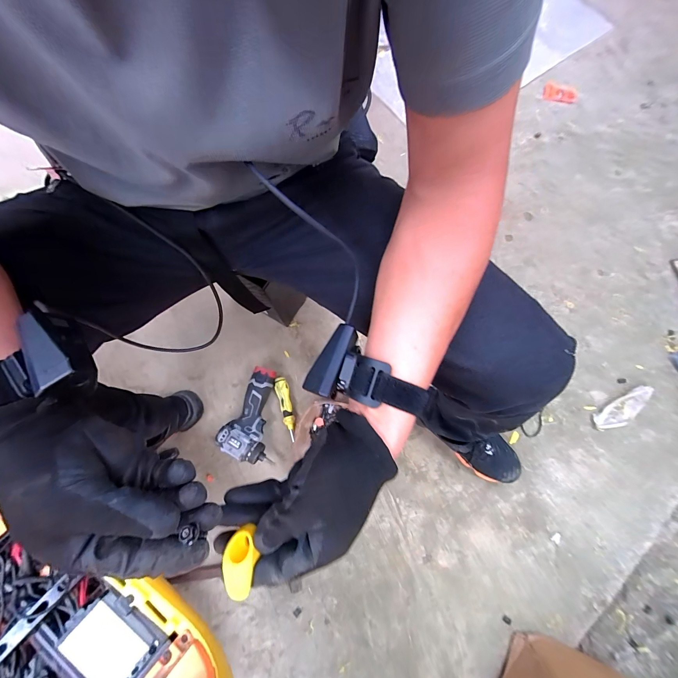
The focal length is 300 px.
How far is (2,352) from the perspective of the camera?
22.2cm

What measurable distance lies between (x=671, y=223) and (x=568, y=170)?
0.318 metres

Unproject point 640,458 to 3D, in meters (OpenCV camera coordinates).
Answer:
(0.707, 0.280, 0.714)

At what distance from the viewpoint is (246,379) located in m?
0.741

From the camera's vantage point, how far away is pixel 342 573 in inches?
25.59

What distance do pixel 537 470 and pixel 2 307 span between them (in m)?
0.904

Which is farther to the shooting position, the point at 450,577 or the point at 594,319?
the point at 594,319

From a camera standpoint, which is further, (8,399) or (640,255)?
(640,255)

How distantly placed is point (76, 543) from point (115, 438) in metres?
0.067

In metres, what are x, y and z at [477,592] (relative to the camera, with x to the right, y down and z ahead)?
(0.290, 0.532, 0.640)

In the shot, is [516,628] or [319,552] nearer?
[319,552]

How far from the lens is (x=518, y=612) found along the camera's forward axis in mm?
629

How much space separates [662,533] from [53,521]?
1075 mm

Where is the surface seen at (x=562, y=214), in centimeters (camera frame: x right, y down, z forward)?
(70.0, -39.0, 95.6)

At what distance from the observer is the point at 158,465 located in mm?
245

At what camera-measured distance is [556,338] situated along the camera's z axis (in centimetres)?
27.2

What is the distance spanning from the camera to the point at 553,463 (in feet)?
2.275

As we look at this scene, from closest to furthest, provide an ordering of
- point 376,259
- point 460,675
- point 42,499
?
point 42,499 → point 376,259 → point 460,675

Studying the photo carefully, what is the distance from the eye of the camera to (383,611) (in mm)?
635

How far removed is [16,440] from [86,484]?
0.175 ft

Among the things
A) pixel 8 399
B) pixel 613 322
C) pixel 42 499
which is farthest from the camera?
pixel 613 322

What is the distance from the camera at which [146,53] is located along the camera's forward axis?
0.149 metres

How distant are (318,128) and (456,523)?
0.773m
